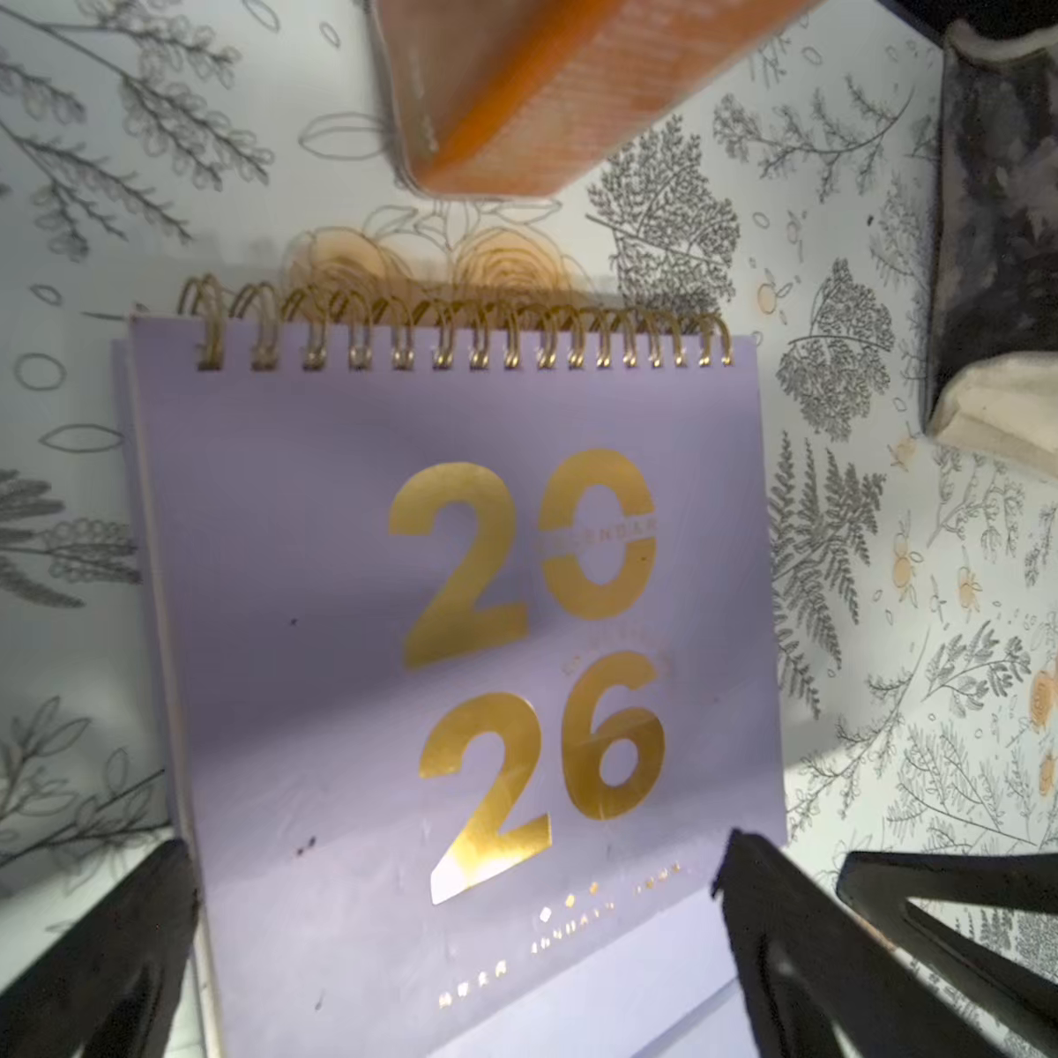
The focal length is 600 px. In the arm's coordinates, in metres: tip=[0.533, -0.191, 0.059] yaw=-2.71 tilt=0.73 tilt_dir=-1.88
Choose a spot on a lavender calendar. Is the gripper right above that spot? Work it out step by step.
Lavender calendar: at (460, 560)
Spot straight below the gripper: (390, 806)
Gap right in the picture ≈ 0.015 m
Gap up in the picture ≈ 0.045 m
Picture right, in the arm's axes = (cos(yaw), sin(yaw)) = (cos(-2.71), sin(-2.71)) = (-0.908, -0.418)
Picture up, in the arm's axes = (-sin(yaw), cos(yaw)) = (0.418, -0.908)
Move = gap right × picture right + gap up × picture up = 0.015 × (-0.908, -0.418) + 0.045 × (0.418, -0.908) = (0.005, -0.047) m
New position = tip + move = (0.533, -0.191) + (0.005, -0.047) = (0.538, -0.238) m
Length of the move = √(0.005² + (-0.047)²) = 0.047 m
Lined up (within 0.02 m)? 0.047 ≥ 0.02, so no
